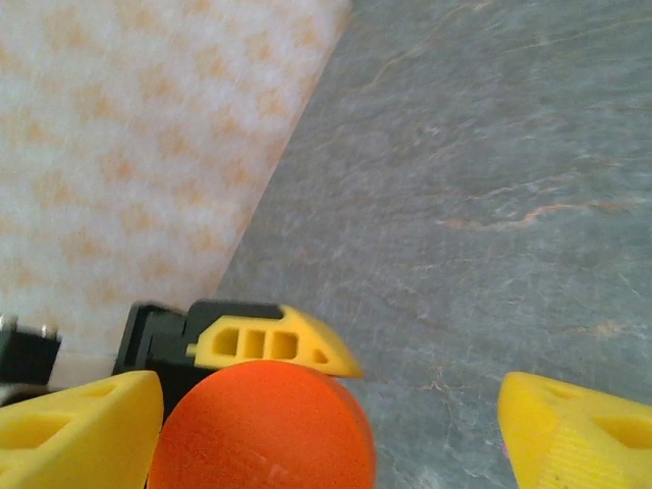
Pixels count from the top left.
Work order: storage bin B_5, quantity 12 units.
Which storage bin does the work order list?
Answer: The work order lists storage bin B_5.
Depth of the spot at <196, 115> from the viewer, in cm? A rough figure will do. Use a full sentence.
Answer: The camera is separated from the spot at <196, 115> by 67 centimetres.
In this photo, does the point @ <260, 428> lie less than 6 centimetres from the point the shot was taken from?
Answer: No.
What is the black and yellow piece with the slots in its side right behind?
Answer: It is right behind the rounded orange object.
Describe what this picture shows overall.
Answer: A wrist or gripper camera looks over a grey, marble-patterned surface with pale and rusty veins. Yellow gripper fingers show at the lower left and lower right, with a rounded orange object and another black and yellow piece near the bottom. A pale area with a repeated orange-tan pattern fills the upper left.
